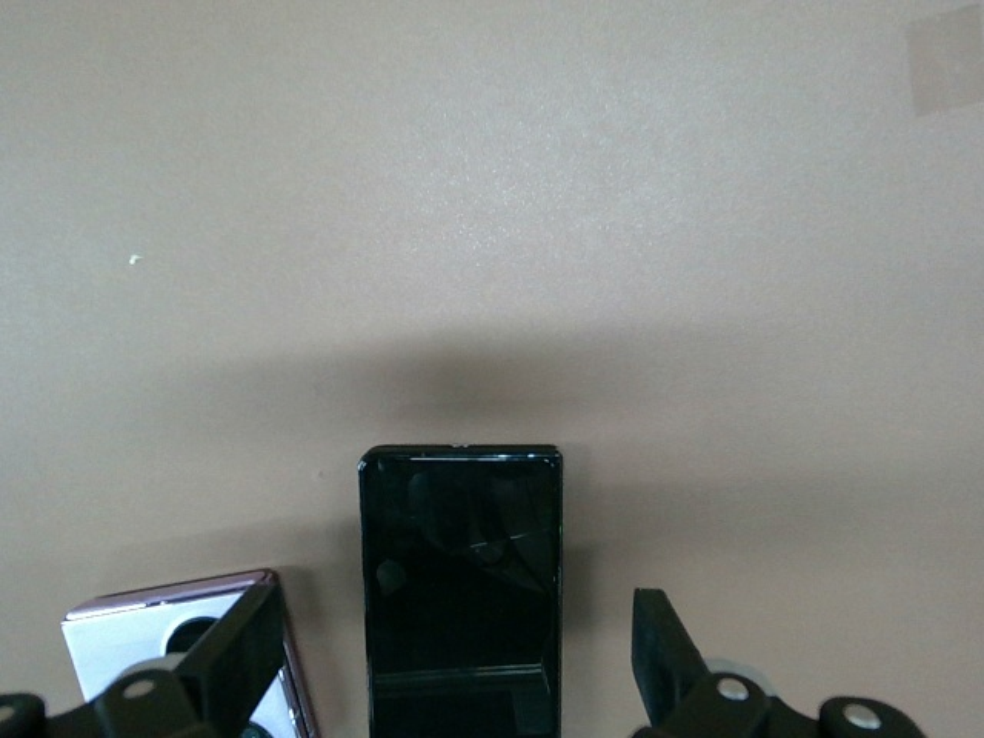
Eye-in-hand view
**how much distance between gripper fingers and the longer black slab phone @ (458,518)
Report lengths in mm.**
43 mm

